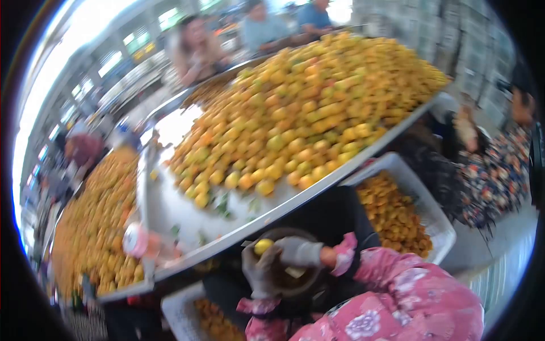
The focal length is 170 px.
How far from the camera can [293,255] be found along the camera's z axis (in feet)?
1.054

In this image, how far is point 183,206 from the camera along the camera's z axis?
20.06 inches

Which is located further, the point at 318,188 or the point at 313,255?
the point at 318,188

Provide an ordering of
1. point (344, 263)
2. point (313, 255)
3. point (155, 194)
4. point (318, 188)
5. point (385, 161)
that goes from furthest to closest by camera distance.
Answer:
1. point (385, 161)
2. point (155, 194)
3. point (318, 188)
4. point (313, 255)
5. point (344, 263)

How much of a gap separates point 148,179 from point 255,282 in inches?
22.35

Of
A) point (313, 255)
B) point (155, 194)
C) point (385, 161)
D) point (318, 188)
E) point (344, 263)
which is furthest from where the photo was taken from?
point (385, 161)

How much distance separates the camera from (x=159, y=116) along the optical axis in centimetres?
92.6

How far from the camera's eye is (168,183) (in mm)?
560

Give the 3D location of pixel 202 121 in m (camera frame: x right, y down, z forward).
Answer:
(-0.308, -0.191, 0.646)

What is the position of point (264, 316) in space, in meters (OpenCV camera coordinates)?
(-0.030, 0.330, 0.279)

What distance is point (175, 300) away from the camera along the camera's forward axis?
0.483m

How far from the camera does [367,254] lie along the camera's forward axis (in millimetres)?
290

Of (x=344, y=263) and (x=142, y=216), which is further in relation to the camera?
(x=142, y=216)

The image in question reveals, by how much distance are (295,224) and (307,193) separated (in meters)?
0.348

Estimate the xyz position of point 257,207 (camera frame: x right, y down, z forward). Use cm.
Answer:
(-6.0, 11.3, 48.4)

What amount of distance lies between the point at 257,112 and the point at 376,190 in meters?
0.585

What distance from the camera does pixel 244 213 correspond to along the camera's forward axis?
0.482 meters

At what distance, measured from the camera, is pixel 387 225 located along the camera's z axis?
59.0 centimetres

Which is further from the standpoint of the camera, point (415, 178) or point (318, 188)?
point (415, 178)

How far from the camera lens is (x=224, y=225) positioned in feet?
1.539

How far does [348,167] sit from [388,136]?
203mm

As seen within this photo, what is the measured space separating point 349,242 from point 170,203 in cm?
57.3

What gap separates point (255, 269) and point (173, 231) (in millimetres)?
322
